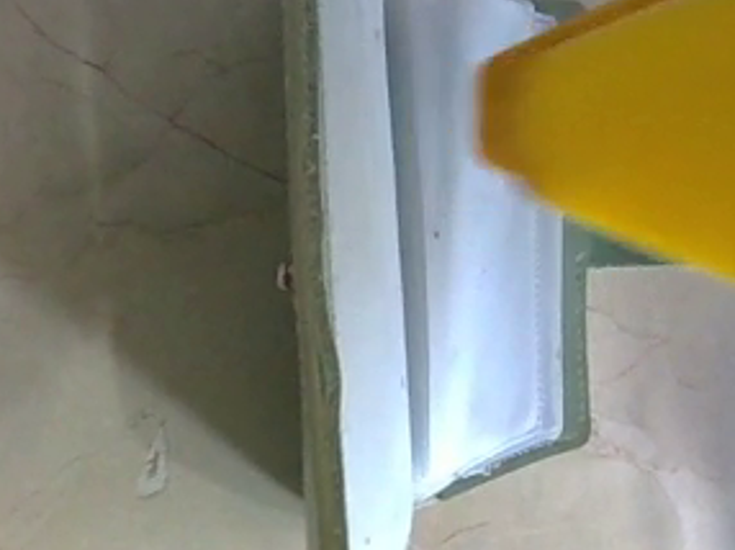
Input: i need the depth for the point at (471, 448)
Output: Roughly 205 mm from the viewpoint.
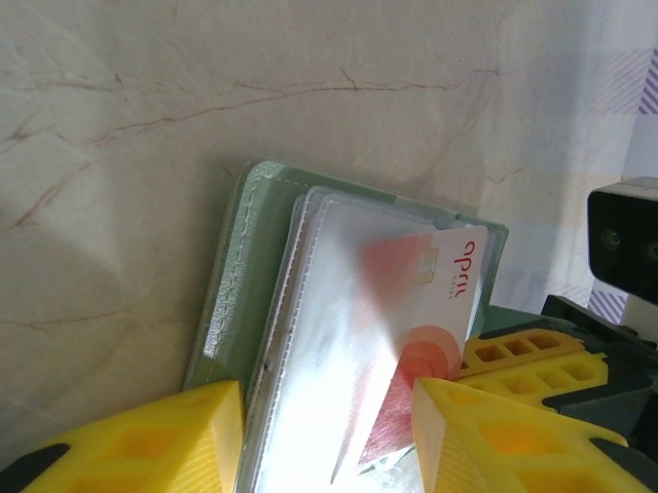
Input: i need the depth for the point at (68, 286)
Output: Roughly 66 mm from the viewpoint.
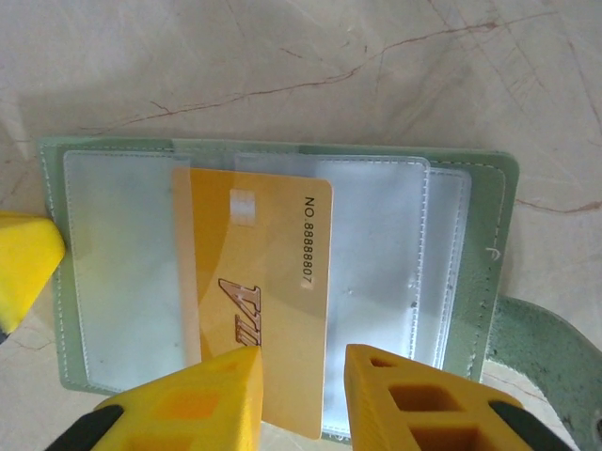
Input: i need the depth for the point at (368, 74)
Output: Roughly 103 mm from the viewpoint.
